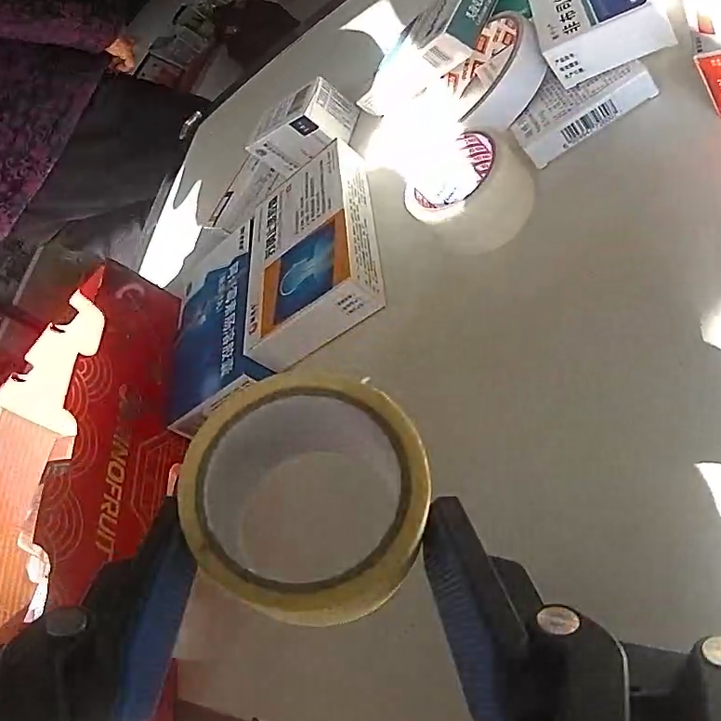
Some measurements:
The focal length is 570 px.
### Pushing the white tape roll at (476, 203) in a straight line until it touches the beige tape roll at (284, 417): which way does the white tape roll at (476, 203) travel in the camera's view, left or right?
left

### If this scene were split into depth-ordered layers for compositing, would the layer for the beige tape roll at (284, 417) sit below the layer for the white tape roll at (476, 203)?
no

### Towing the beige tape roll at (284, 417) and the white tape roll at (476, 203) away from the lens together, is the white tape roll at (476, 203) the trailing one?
no

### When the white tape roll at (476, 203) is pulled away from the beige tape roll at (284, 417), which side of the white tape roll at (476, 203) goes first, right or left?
right

